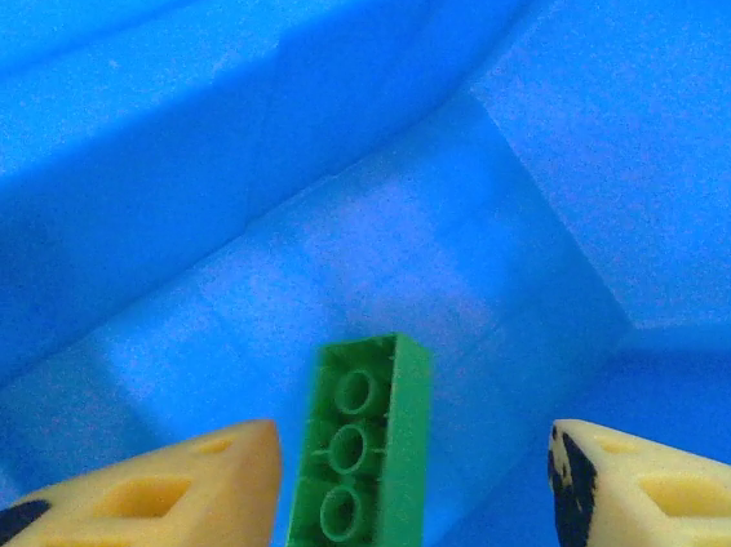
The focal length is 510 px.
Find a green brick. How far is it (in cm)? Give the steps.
Pixel: (359, 492)
Opposite edges: (303, 446), (425, 453)
Size in the image = √((425 − 303)² + (453 − 446)²) = 122 px
True size ≈ 3.1 cm
Distance from the camera = focal length × true size ÷ size in the image = 510 × 3.1 ÷ 122 = 13.0 cm
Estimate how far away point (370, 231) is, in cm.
18.8
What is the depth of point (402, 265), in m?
0.19
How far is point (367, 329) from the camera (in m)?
0.18
